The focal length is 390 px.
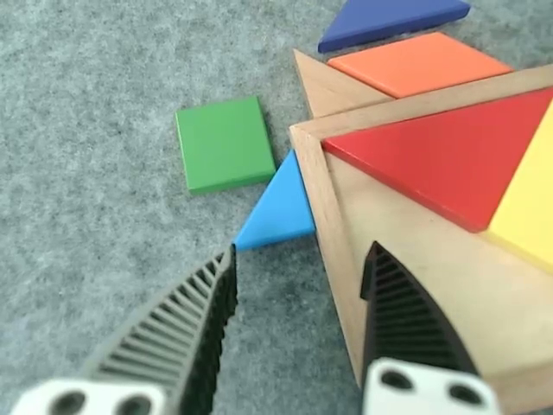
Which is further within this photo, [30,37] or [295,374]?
[30,37]

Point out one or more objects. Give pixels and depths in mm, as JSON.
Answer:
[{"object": "large red triangle", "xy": [441, 151], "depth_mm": 140}, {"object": "square wooden tray", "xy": [458, 281], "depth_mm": 135}, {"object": "large yellow triangle", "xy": [531, 212], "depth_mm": 134}, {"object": "small light-blue triangle", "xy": [278, 212], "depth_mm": 133}, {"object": "dark-blue triangle", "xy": [389, 17], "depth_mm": 162}, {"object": "bare-wood triangle", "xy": [321, 86], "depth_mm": 150}]

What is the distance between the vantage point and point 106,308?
0.133m

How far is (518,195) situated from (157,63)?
0.141 meters

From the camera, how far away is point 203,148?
140 millimetres

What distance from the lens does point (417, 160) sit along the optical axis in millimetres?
139

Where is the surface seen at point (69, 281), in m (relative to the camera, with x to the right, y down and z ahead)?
(-0.067, 0.027, 0.135)

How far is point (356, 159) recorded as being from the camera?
5.50 inches

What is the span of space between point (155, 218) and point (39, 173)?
0.046 metres

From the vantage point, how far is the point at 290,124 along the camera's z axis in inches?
5.98

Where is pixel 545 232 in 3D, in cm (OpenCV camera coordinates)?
(9.4, 1.0, 13.3)

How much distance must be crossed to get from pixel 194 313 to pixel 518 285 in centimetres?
11.1

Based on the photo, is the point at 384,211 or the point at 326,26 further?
the point at 326,26

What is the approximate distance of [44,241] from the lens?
13.7cm

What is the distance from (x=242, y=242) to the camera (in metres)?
0.131

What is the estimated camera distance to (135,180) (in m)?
0.143

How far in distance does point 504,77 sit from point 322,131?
7.5cm
